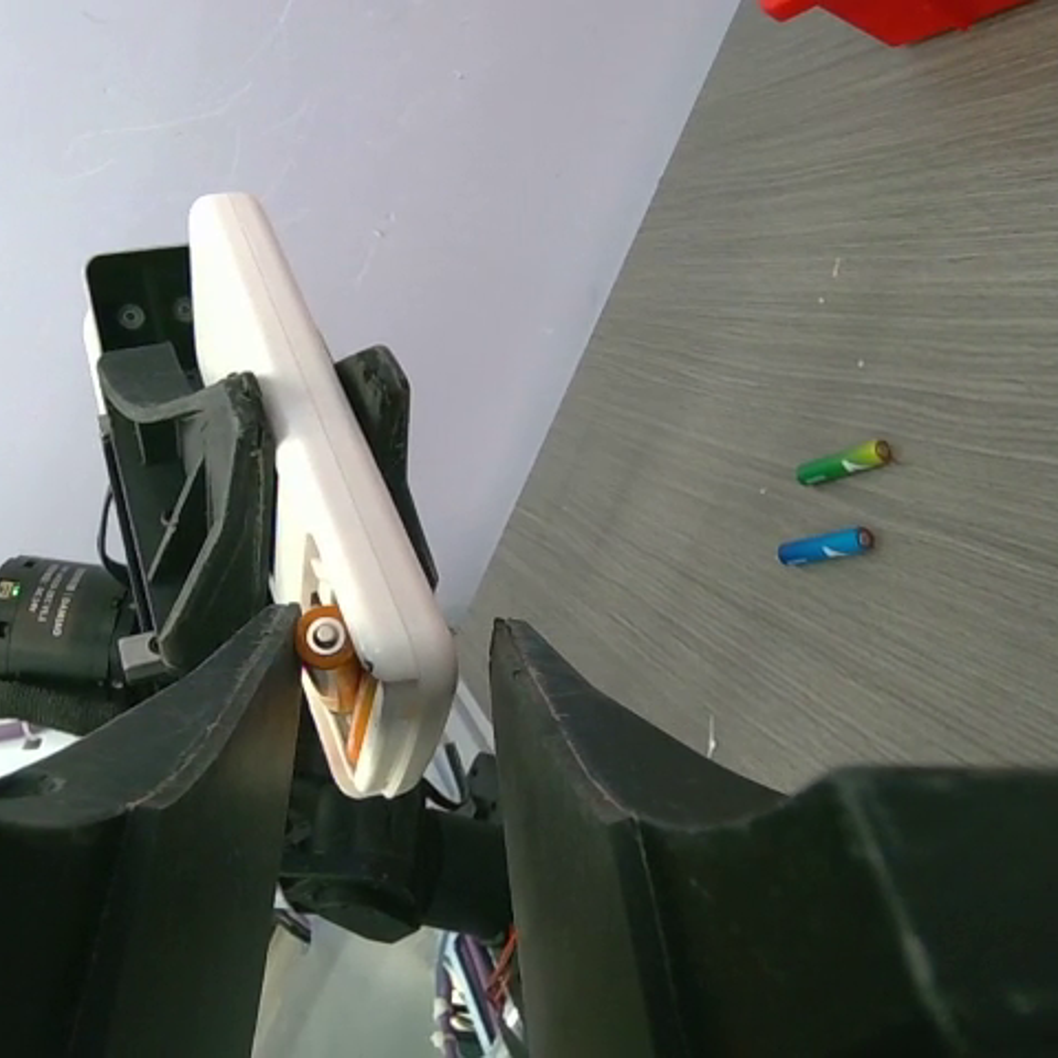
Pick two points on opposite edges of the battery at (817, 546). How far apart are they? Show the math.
True span ≈ 4.2 cm
Edge pixels: (778, 553), (874, 538)
Span in the image = √((874 - 778)² + (553 - 538)²) = 97 px
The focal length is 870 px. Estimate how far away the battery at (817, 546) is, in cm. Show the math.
Depth = focal length · true span / span in the image = 870 · 4.2 / 97 = 37.7 cm
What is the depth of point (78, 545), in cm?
68.9
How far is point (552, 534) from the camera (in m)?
0.611
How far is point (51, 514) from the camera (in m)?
0.677
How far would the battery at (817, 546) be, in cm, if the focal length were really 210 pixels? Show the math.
Depth = focal length · true span / span in the image = 210 · 4.2 / 97 = 9.1 cm
